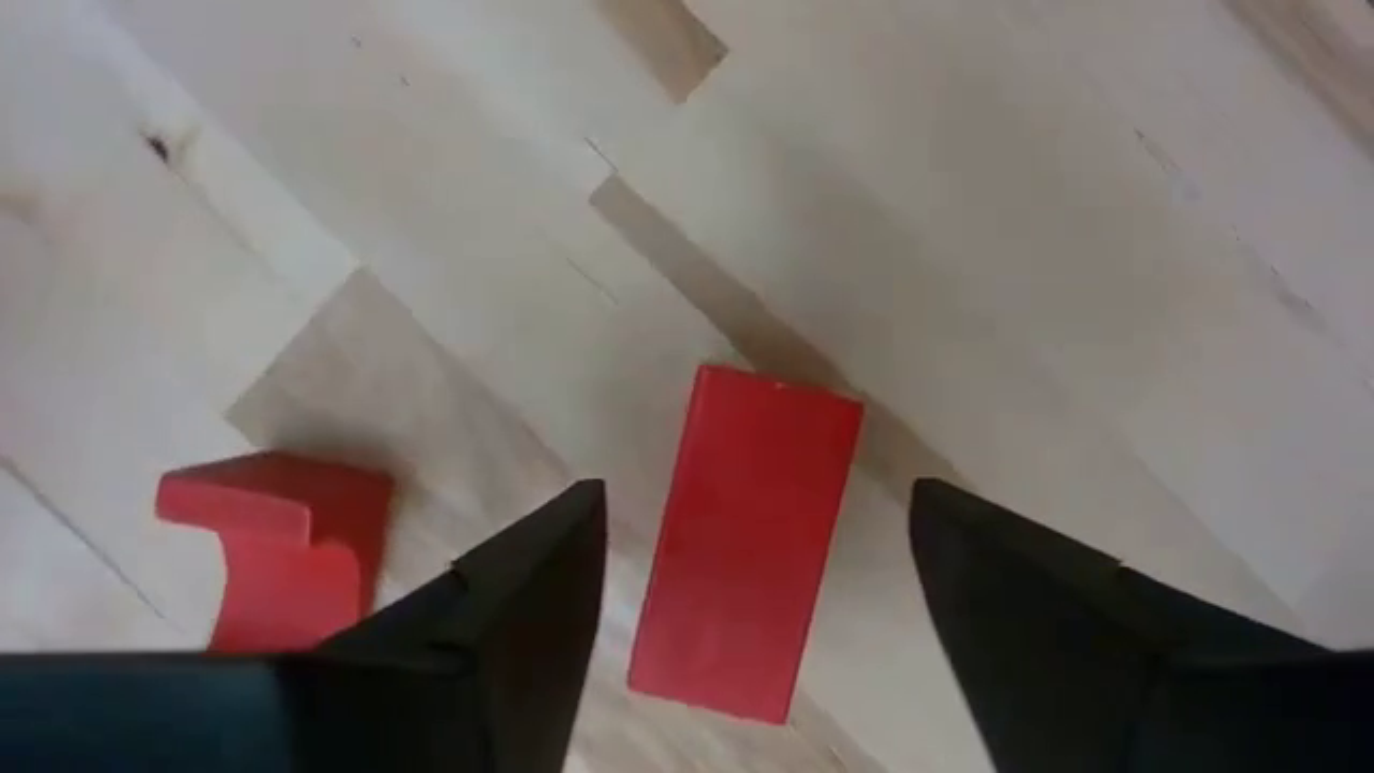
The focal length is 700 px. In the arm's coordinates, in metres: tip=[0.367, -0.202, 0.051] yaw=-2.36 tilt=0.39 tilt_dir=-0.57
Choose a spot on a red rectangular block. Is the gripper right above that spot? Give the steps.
Red rectangular block: at (748, 540)
Where the gripper would land: (758, 501)
Offset right in the image ≈ -0.003 m
Offset up in the image ≈ -0.007 m
Image right, in the arm's axes = (cos(yaw), sin(yaw)) = (cos(-2.36), sin(-2.36)) = (-0.710, -0.704)
Image up, in the arm's axes = (-sin(yaw), cos(yaw)) = (0.704, -0.710)
Move = offset right * image right + offset up * image up = -0.003 * (-0.710, -0.704) + (-0.007) * (0.704, -0.710) = (-0.003, 0.007) m
Goal = tip + move = (0.367, -0.202) + (-0.003, 0.007) = (0.364, -0.195) m
Length of the move = sqrt((-0.003)^2 + 0.007^2) = 0.008 m
Lined up (within 0.02 m)? 0.008 < 0.02, so yes
